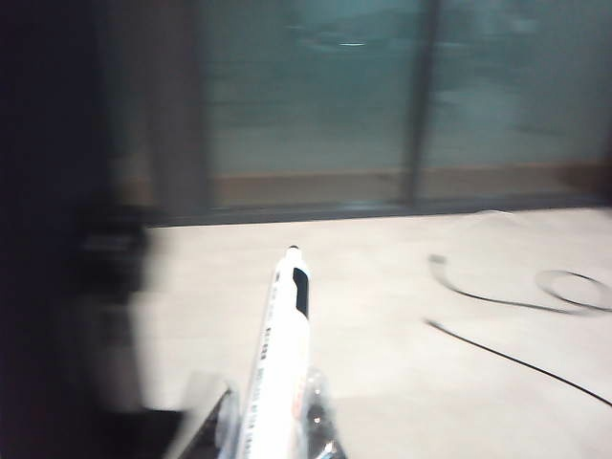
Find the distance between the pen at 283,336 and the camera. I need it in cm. 12 cm
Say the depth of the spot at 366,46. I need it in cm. 187 cm
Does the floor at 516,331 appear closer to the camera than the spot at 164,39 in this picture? yes
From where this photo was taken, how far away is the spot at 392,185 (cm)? 218 cm
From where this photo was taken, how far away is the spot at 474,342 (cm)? 140 cm
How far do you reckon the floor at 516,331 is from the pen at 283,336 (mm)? 1539 mm
